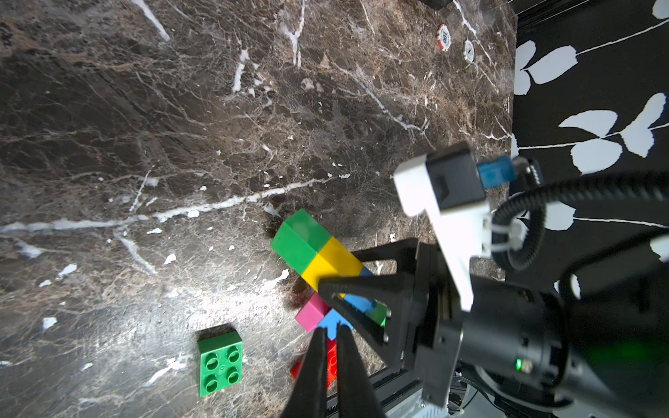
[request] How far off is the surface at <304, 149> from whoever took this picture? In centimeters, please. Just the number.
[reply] 24.9
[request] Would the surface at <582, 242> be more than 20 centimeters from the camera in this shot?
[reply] Yes.
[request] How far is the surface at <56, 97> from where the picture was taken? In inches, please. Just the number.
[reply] 5.7
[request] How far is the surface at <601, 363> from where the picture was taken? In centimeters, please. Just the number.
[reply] 11.5
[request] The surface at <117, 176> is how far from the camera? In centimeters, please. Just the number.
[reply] 16.3
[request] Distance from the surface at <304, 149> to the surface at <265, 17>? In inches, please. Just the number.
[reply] 4.7
